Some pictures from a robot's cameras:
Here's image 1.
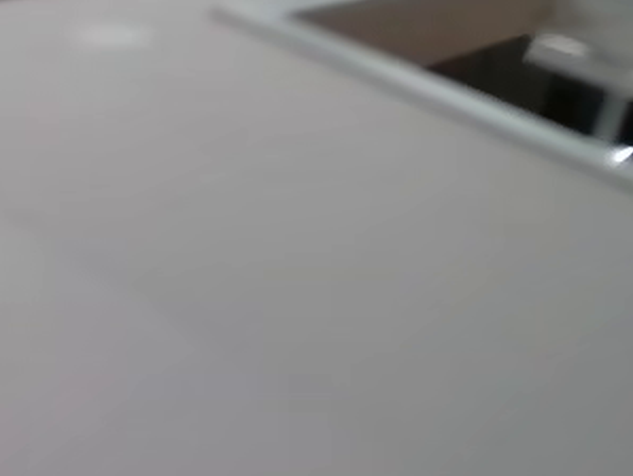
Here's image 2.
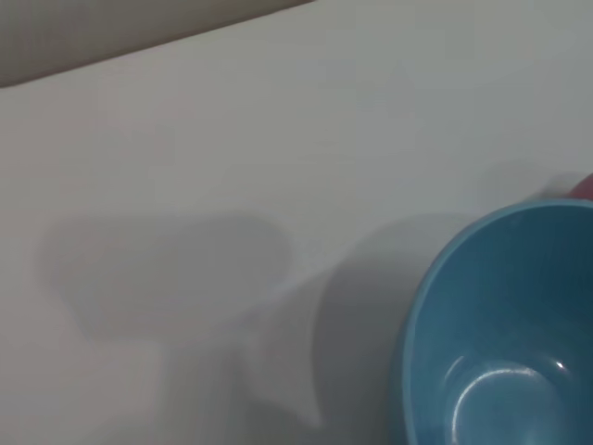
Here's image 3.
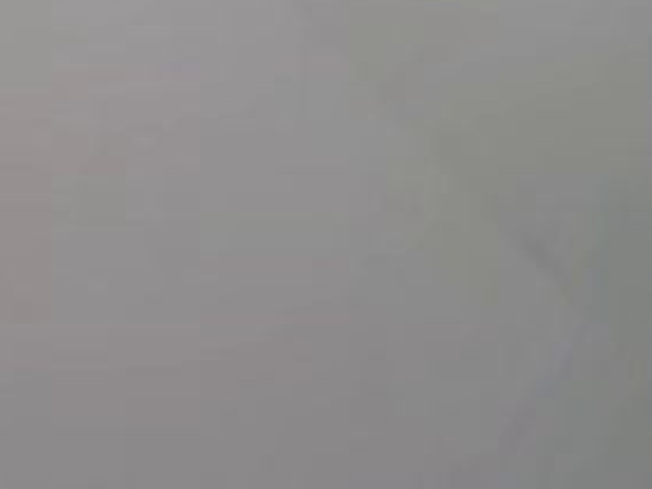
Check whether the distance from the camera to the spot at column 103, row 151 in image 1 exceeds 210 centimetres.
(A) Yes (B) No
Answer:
B
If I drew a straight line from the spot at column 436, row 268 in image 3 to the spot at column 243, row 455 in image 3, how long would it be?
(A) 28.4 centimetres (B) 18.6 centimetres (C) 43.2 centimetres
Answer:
B
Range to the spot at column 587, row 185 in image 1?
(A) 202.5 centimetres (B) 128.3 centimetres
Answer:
B
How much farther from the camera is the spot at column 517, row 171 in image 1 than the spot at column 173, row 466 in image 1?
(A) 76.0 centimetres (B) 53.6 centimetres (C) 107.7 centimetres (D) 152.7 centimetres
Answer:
B
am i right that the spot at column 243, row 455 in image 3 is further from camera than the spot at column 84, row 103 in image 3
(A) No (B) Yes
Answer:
A
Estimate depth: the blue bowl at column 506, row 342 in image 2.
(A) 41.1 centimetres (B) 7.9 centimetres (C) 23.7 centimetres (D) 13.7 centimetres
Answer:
C
